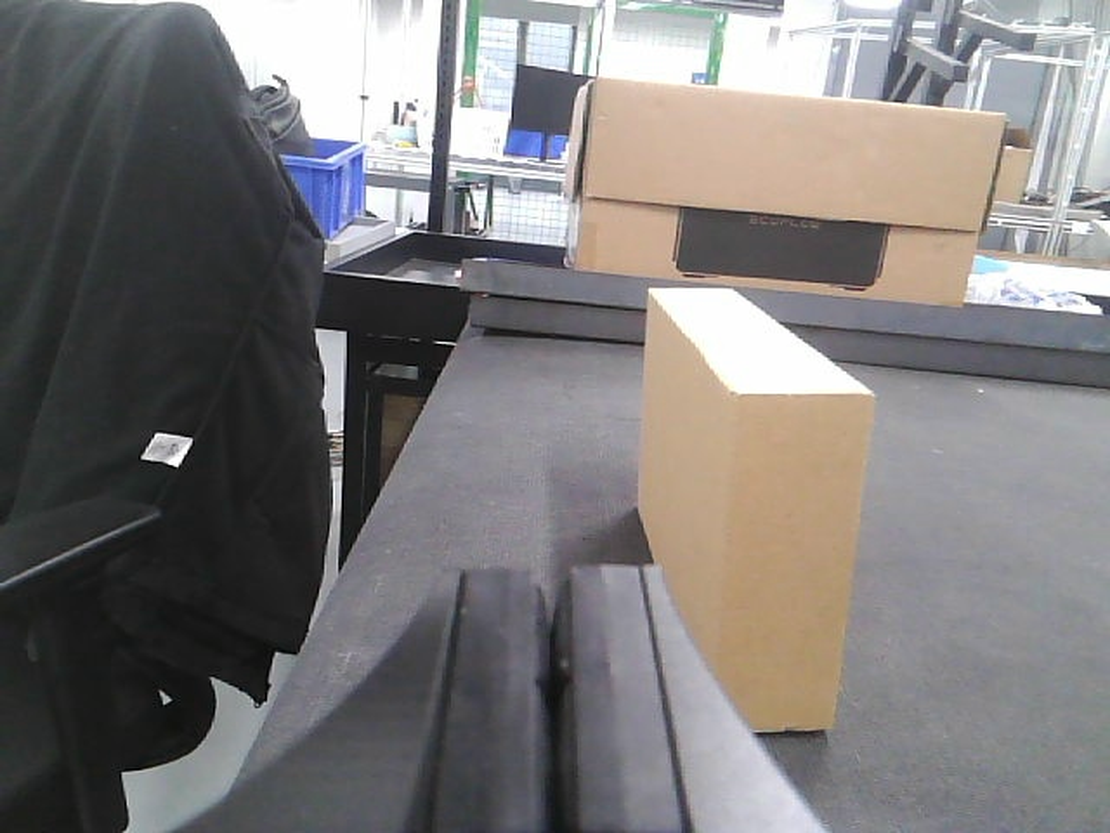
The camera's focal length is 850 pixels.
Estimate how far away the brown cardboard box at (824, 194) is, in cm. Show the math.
True size ~ 47.4 cm
Edge pixels: (567, 170), (983, 210)
Apparent size = sqrt((983 - 567)**2 + (210 - 170)**2) = 418 px
Depth = focal length * true size / apparent size = 850 * 47.4 / 418 = 96.4 cm
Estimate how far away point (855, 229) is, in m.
0.983
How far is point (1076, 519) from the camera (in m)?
0.602
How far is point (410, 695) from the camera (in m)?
0.081
